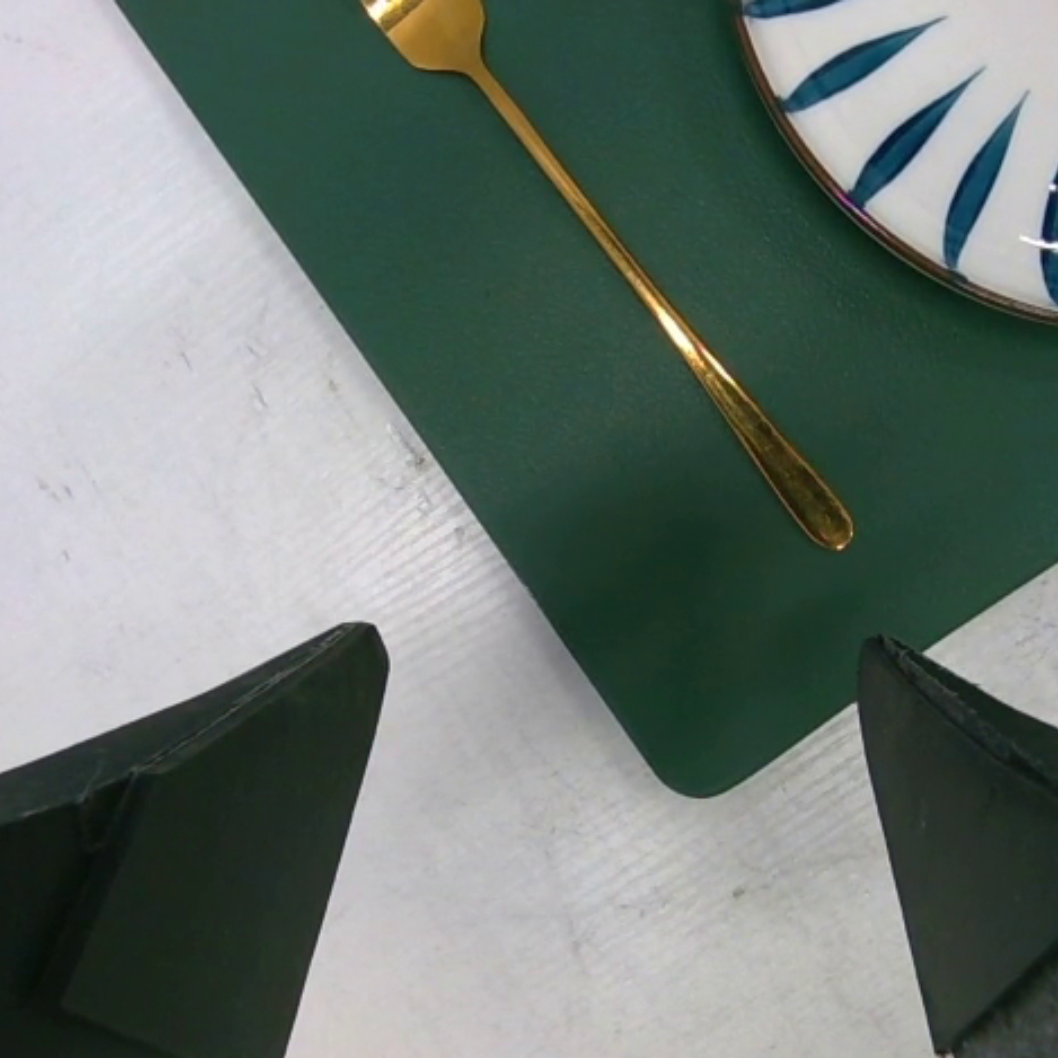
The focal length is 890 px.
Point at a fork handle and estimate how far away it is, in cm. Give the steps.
Position in the image: (804, 495)
Edges: (465, 70), (846, 545)
Apparent span = √((846 - 465)² + (545 - 70)²) = 609 px
True span ≈ 15.3 cm
Distance from the camera = focal length · true span / apparent span = 890 · 15.3 / 609 = 22.4 cm
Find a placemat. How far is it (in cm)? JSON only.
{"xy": [984, 438], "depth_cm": 22.6}
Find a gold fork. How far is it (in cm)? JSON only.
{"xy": [438, 34], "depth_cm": 21.8}
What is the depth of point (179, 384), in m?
0.231
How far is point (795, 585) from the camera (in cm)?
23.1
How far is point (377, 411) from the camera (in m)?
0.231
